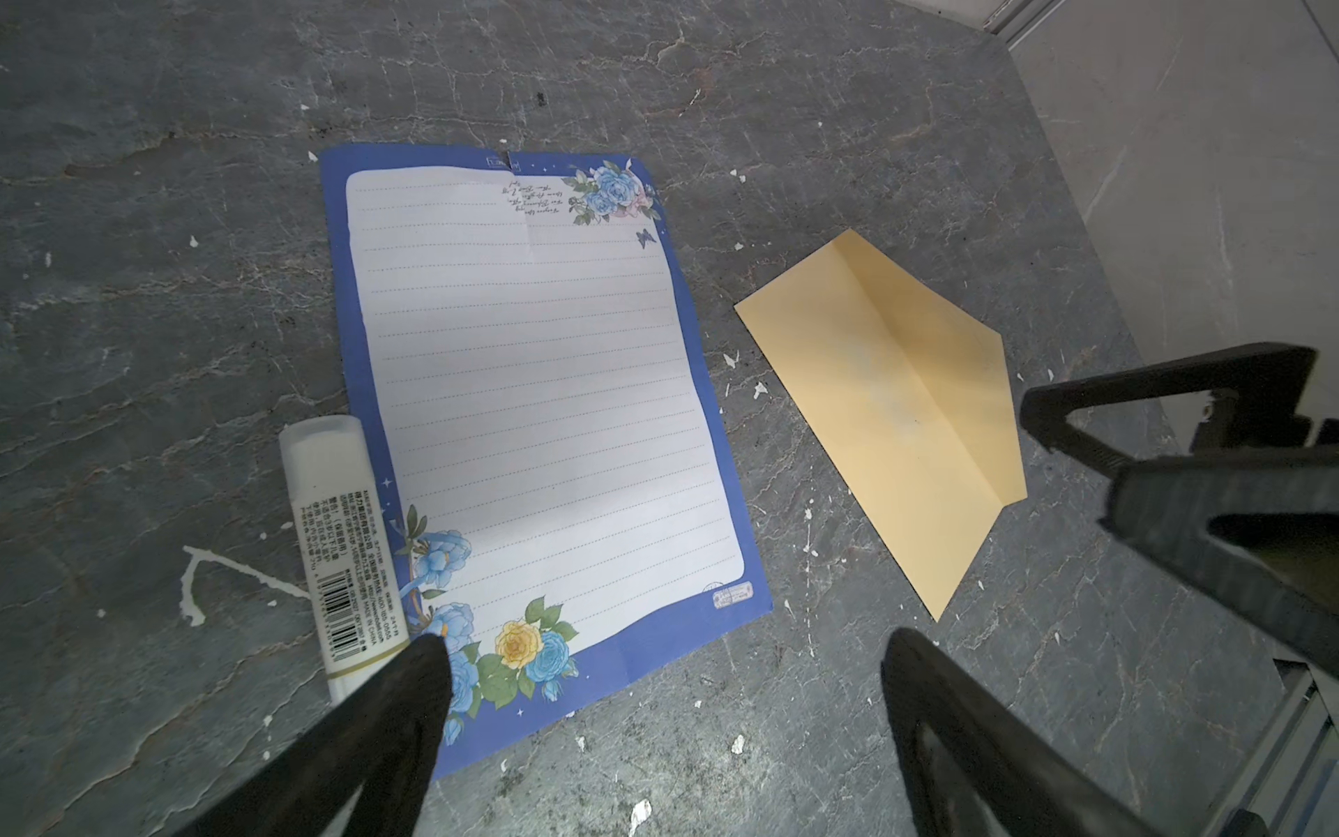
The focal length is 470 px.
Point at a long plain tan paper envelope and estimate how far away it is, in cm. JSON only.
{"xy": [890, 367], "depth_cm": 33.2}
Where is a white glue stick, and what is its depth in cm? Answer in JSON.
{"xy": [323, 446], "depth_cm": 16.5}
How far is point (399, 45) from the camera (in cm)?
24.2
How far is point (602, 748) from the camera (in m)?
0.197
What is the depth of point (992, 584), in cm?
31.7
